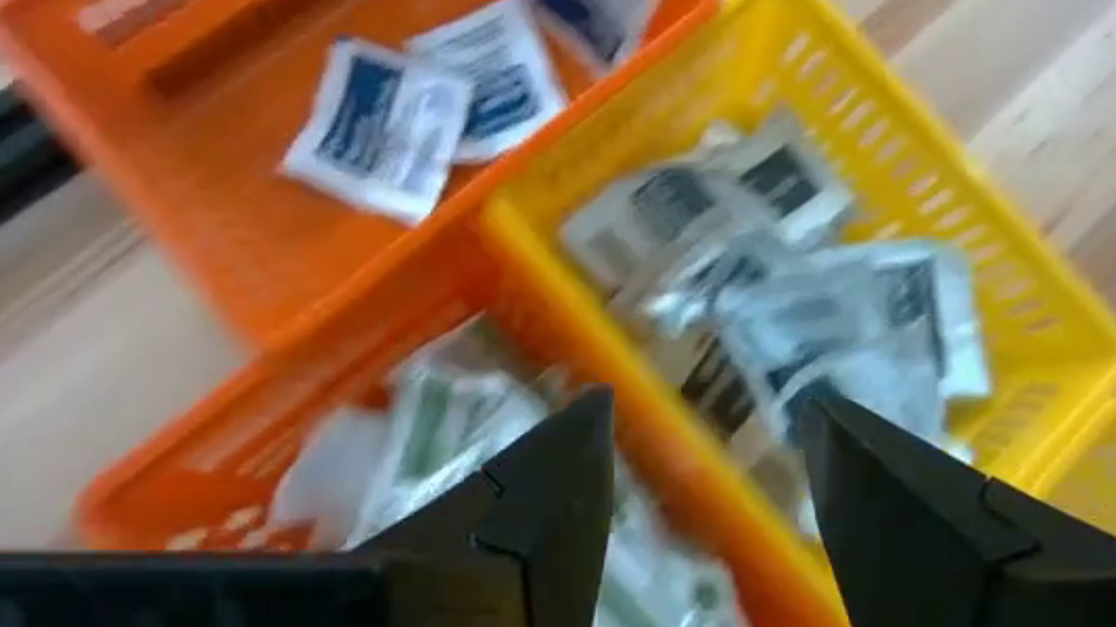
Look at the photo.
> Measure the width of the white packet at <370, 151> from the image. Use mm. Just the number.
49
